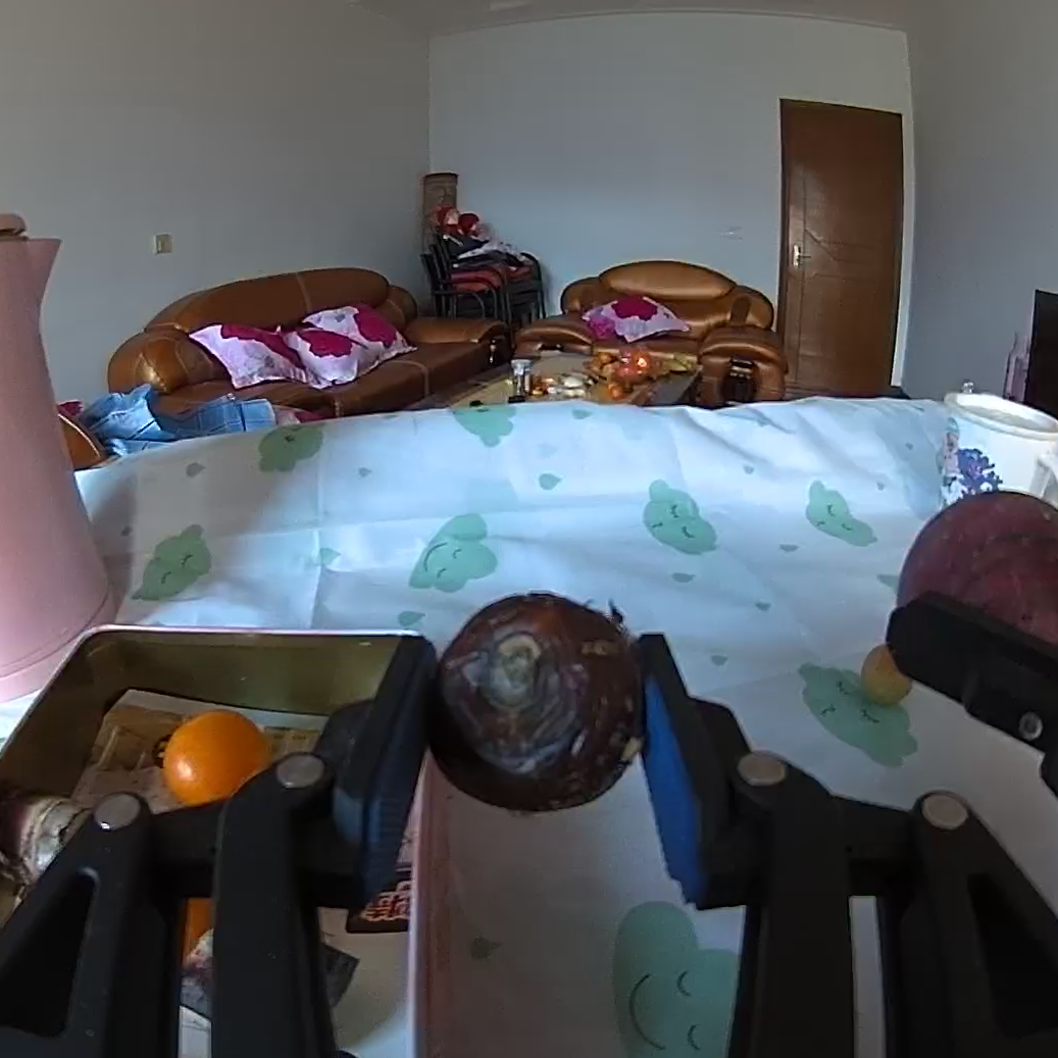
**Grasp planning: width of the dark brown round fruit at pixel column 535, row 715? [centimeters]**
3.5 centimeters.

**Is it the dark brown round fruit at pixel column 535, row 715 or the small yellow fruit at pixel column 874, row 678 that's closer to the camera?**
The dark brown round fruit.

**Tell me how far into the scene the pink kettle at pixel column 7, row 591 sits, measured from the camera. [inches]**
8.7 inches.

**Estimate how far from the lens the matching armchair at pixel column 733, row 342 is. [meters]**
3.253 meters.

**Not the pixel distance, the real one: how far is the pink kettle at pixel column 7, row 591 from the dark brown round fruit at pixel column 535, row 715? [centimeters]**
28.2 centimeters.

